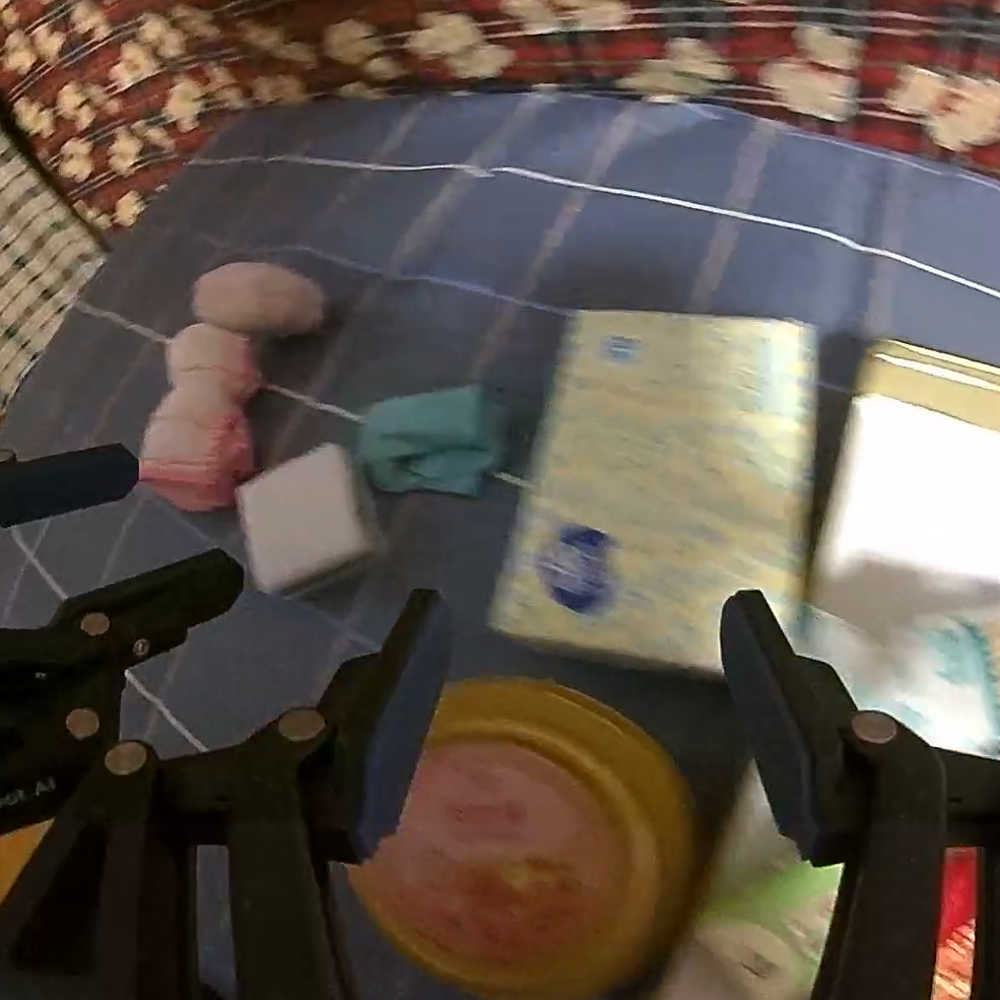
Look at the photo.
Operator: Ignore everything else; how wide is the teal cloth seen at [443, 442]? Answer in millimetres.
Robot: It measures about 44 millimetres.
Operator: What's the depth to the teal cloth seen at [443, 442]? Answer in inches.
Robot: 10.7 inches from the camera.
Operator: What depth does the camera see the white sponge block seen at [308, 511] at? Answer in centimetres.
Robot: About 24.8 centimetres.
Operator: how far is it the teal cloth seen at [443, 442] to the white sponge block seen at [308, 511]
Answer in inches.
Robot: I'd say 2.7 inches.
